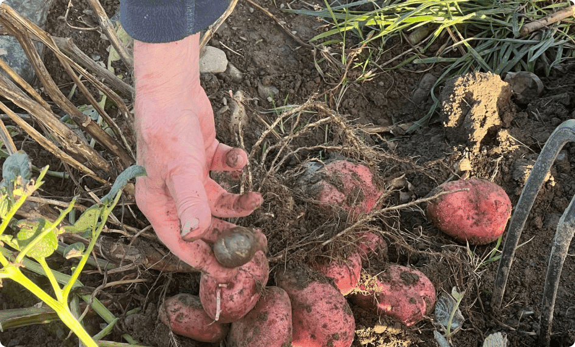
Question: Please estimate the real-world length of the small potato at (397,294), taking its longest visible dimension. (Unit: centimetres) Roughly is fine.
Answer: approximately 7 centimetres

Question: Please work out how wide the red potato at (471,210) is. (Unit: centimetres) Roughly is fine.
Answer: approximately 8 centimetres

Question: In this image, is the small rock at (524,86) narrower than 8.5 centimetres?
Answer: yes

Question: Calculate the distance from the small potato at (397,294) to the potato covered in dirt at (342,187). (Unit: centimetres) Roughly is fine.
Answer: approximately 10 centimetres

Question: what length is the potato covered in dirt at (342,187)
(Unit: centimetres) Roughly is fine.
Answer: approximately 7 centimetres

Question: Which object lies further away from the lens, the small potato at (397,294) or the small rock at (524,86)?
Answer: the small rock

